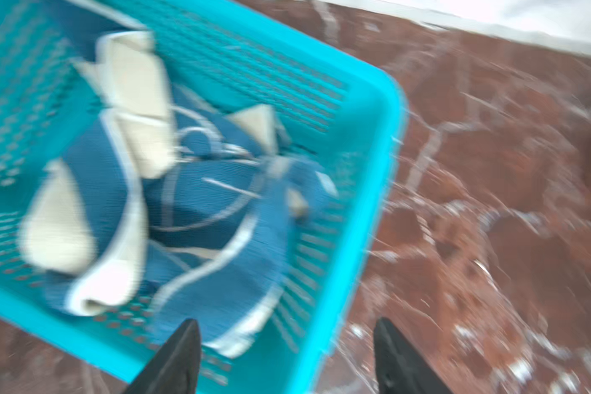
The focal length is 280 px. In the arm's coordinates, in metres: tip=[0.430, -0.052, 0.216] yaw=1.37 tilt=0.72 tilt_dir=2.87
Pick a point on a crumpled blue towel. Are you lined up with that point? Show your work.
Crumpled blue towel: pixel (199, 211)
Spot straight below the gripper: (273, 292)
Offset right in the picture ~ -0.071 m
Offset up in the picture ~ 0.064 m
Picture right, in the arm's axes = (cos(yaw), sin(yaw)) = (cos(1.37), sin(1.37)) = (0.199, 0.980)
Picture up, in the arm's axes = (-sin(yaw), cos(yaw)) = (-0.980, 0.199)
Move = offset right * picture right + offset up * picture up = -0.071 * (0.199, 0.980) + 0.064 * (-0.980, 0.199) = (-0.077, -0.057) m
New position = tip + move = (0.430, -0.052) + (-0.077, -0.057) = (0.353, -0.109) m
Length of the move = sqrt((-0.077)**2 + (-0.057)**2) = 0.096 m
Lined up (within 0.02 m)? 0.096 >= 0.02, so no
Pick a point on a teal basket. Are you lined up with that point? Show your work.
Teal basket: pixel (391, 129)
Spot straight below the gripper: (273, 292)
Offset right in the picture ~ 0.093 m
Offset up in the picture ~ 0.116 m
Picture right, in the arm's axes = (cos(yaw), sin(yaw)) = (cos(1.37), sin(1.37)) = (0.199, 0.980)
Picture up, in the arm's axes = (-sin(yaw), cos(yaw)) = (-0.980, 0.199)
Move = offset right * picture right + offset up * picture up = 0.093 * (0.199, 0.980) + 0.116 * (-0.980, 0.199) = (-0.095, 0.114) m
New position = tip + move = (0.430, -0.052) + (-0.095, 0.114) = (0.335, 0.062) m
Length of the move = sqrt((-0.095)**2 + 0.114**2) = 0.148 m
Lined up (within 0.02 m)? 0.148 >= 0.02, so no
